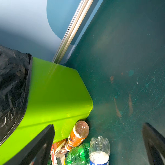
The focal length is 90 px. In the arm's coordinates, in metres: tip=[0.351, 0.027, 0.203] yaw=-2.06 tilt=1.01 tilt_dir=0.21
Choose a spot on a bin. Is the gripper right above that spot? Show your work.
Bin: pixel (55, 93)
Spot straight below the gripper: (149, 111)
Gap right in the image ≈ -0.212 m
Gap up in the image ≈ 0.047 m
Image right, in the arm's axes = (cos(yaw), sin(yaw)) = (cos(-2.06), sin(-2.06)) = (-0.470, -0.883)
Image up, in the arm's axes = (-sin(yaw), cos(yaw)) = (0.883, -0.470)
Move = gap right × image right + gap up × image up = -0.212 × (-0.470, -0.883) + 0.047 × (0.883, -0.470) = (0.141, 0.165) m
Goal = tip + move = (0.351, 0.027) + (0.141, 0.165) = (0.492, 0.192) m
Length of the move = √(0.141² + 0.165²) = 0.217 m
Lined up (within 0.02 m)? 0.217 ≥ 0.02, so no
